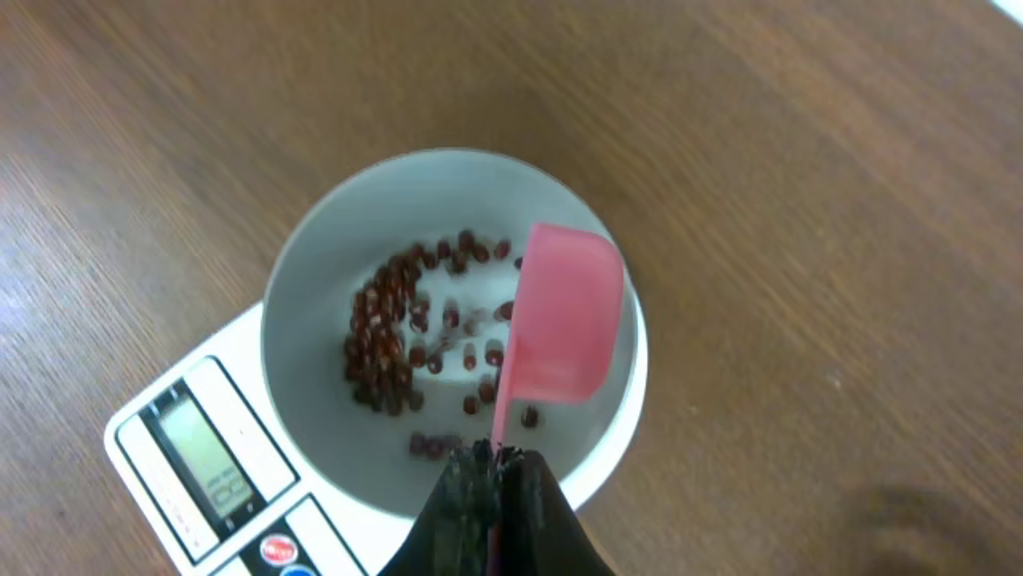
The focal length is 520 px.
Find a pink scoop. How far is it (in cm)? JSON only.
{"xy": [566, 314], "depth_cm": 11.4}
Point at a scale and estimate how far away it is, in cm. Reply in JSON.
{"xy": [246, 514], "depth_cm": 21.1}
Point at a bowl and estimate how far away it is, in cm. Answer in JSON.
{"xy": [435, 192], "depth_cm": 19.5}
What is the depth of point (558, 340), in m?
0.114
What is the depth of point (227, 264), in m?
0.256
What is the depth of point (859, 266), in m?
0.268
